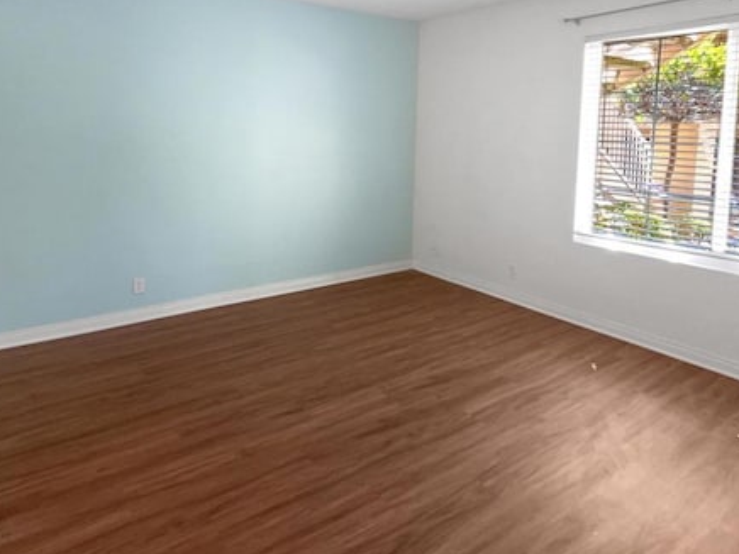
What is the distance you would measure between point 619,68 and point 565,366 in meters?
2.27

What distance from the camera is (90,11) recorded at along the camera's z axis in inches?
153

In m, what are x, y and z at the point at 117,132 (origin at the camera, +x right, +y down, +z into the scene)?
(-1.81, -1.04, 4.11)

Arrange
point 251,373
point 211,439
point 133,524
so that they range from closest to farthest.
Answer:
1. point 133,524
2. point 211,439
3. point 251,373

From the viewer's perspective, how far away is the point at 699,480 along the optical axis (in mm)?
2525

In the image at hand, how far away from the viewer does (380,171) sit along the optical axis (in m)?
5.74

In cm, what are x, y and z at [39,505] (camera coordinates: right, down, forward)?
(-128, 89, 226)

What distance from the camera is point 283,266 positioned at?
17.2ft

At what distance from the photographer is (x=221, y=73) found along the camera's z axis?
4.55 meters

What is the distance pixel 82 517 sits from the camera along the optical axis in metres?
2.20

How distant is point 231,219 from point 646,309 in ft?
10.8

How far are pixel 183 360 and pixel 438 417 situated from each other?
5.62 feet

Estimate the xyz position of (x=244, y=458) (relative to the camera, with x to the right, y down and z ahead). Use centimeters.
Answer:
(-56, 82, 261)

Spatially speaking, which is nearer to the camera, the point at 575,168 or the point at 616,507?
the point at 616,507

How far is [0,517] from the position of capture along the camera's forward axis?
86.0 inches

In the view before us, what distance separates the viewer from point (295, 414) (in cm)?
302

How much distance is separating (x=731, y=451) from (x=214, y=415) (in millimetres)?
2529

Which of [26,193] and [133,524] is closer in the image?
[133,524]

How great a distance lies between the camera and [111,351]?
151 inches

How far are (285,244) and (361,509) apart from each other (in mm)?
3236

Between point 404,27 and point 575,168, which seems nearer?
point 575,168

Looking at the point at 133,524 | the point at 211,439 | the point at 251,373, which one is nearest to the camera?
the point at 133,524

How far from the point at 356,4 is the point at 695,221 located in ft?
10.6
